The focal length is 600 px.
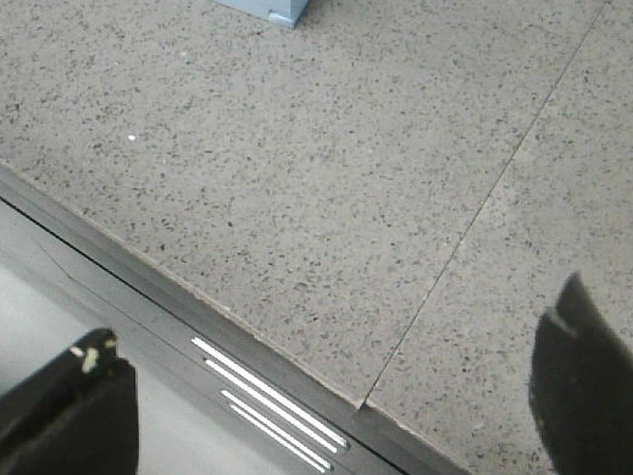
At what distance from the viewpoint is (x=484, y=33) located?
36.5cm

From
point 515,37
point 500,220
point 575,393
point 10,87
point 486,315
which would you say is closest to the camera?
point 575,393

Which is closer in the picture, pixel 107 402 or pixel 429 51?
pixel 107 402

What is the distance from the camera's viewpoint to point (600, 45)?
0.364 meters

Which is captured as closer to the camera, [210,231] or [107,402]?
[107,402]

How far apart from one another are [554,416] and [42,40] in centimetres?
34.7

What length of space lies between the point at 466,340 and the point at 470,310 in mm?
15

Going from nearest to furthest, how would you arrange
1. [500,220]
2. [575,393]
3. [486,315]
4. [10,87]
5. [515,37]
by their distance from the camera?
[575,393] < [486,315] < [500,220] < [10,87] < [515,37]

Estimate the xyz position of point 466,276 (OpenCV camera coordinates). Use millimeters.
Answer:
(74, 19, 298)

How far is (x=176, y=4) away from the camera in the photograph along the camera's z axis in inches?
14.36

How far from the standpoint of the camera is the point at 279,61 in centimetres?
35.0

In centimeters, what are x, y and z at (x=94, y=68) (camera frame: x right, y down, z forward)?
(-12.7, -9.7, 34.2)

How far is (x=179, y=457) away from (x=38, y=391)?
108.6 cm

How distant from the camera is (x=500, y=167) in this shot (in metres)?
0.325

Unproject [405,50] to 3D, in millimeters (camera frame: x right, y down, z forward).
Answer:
(54, -112, 357)

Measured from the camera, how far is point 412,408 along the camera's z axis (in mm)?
271

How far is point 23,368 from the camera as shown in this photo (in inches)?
45.19

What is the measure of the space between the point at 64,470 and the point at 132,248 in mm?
214

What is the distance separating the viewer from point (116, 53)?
347mm

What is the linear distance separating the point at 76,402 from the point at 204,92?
10.53 inches

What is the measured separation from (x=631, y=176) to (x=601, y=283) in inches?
2.70

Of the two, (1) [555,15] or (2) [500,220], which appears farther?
(1) [555,15]

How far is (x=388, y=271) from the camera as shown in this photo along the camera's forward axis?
0.297 meters
